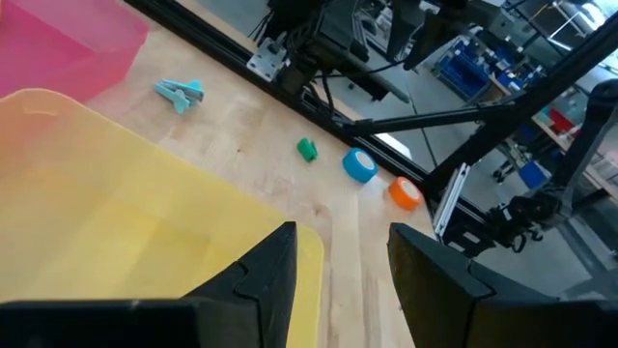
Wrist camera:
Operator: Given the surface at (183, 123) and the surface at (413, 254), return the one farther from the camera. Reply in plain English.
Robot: From the camera's viewpoint, the farther of the surface at (183, 123) and the surface at (413, 254) is the surface at (183, 123).
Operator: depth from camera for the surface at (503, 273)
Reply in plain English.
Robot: Looking through the camera, the surface at (503, 273) is about 2514 mm away.
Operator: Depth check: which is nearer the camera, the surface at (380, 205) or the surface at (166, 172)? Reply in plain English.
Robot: Weighing the surface at (380, 205) against the surface at (166, 172) for camera distance, the nearer is the surface at (166, 172).
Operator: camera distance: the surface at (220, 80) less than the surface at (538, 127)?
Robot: Yes.
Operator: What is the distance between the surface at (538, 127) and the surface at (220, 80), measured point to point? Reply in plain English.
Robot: In the real scene, the surface at (538, 127) and the surface at (220, 80) are separated by 4325 mm, point to point.
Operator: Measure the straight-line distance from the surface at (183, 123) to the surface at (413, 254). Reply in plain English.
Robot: The direct distance between the surface at (183, 123) and the surface at (413, 254) works out to 361 mm.
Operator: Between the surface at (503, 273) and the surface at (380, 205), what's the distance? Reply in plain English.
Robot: Measured in 3D, the distance from the surface at (503, 273) to the surface at (380, 205) is 2558 mm.
